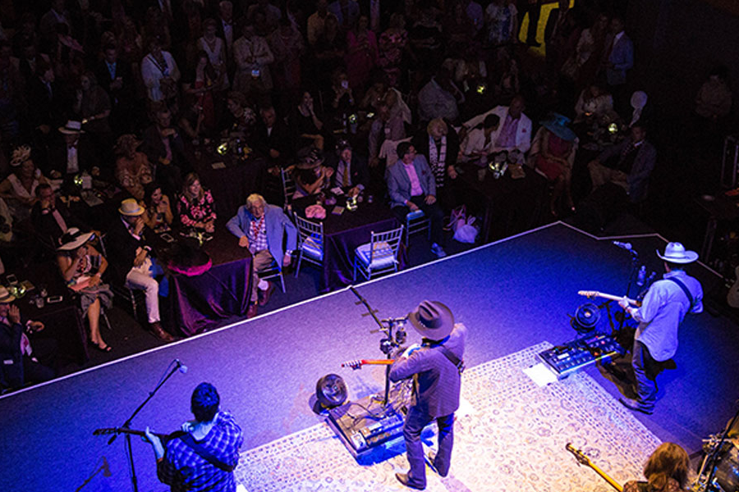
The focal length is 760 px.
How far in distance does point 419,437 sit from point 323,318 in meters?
2.12

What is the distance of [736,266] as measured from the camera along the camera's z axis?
719 cm

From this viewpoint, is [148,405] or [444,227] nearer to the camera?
[148,405]

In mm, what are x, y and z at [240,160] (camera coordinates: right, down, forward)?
(-1416, -945, 8370)

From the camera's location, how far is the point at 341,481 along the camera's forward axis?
5520mm

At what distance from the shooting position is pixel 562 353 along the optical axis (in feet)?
21.9

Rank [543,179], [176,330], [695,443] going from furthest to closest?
[543,179]
[176,330]
[695,443]

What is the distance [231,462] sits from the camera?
13.6 feet

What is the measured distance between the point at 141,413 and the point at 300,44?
5969 mm

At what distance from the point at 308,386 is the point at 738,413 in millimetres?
3287

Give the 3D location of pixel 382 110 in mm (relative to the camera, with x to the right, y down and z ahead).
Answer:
(142, -1538, 8650)

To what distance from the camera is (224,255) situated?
7.03 meters

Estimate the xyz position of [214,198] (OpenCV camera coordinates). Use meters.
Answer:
(-1.70, -0.53, 8.33)

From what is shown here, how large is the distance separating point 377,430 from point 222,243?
2.49 meters

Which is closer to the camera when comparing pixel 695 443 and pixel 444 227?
pixel 695 443

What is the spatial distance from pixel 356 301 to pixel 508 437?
2.11 m

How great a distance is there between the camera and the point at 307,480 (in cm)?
553

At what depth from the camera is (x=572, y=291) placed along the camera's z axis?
7.50 metres

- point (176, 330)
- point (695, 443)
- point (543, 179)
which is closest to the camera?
point (695, 443)

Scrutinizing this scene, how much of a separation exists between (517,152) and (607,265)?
5.46ft

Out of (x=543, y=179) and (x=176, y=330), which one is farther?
(x=543, y=179)

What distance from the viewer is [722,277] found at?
740 cm

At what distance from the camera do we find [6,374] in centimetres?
622
